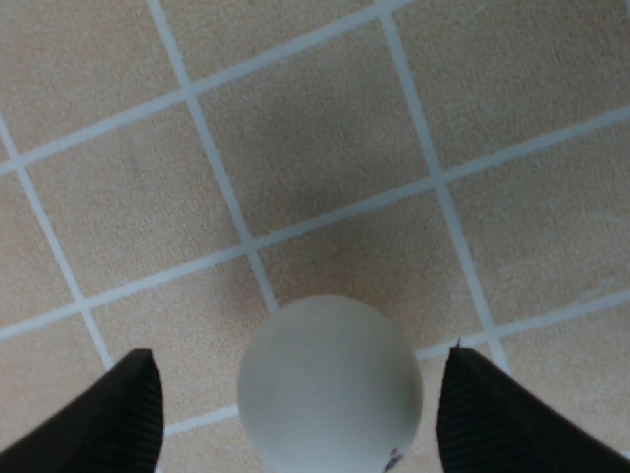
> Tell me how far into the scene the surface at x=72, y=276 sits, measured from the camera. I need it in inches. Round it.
Close to 6 inches.
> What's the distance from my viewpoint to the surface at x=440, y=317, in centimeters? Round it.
Close to 14 centimeters.
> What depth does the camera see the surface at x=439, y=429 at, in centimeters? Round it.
It's 12 centimeters away.
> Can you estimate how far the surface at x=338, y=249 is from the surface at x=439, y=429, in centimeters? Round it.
Just about 5 centimeters.
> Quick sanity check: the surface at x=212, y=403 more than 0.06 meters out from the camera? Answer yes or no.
Yes.
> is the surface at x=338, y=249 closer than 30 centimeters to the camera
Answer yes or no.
Yes.
